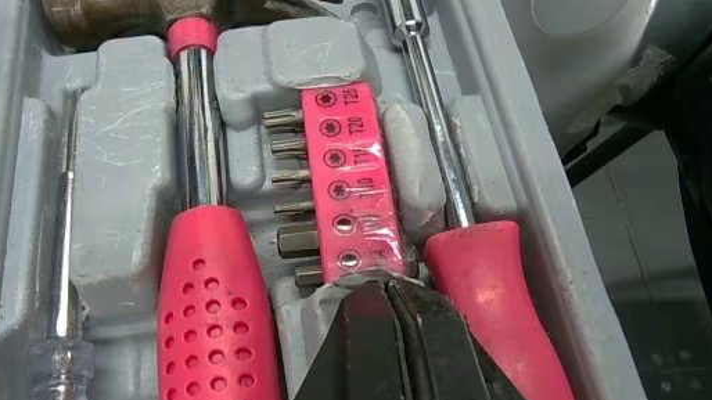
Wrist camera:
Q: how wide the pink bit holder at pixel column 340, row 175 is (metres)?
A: Maybe 0.015 metres.
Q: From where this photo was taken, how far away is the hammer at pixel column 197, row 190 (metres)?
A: Around 0.110 metres.
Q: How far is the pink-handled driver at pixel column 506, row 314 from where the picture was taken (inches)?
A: Estimated at 3.6 inches.
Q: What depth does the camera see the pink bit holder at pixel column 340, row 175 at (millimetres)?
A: 106 millimetres, roughly.
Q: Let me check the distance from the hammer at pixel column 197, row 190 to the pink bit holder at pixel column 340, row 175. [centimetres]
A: Around 2.9 centimetres.
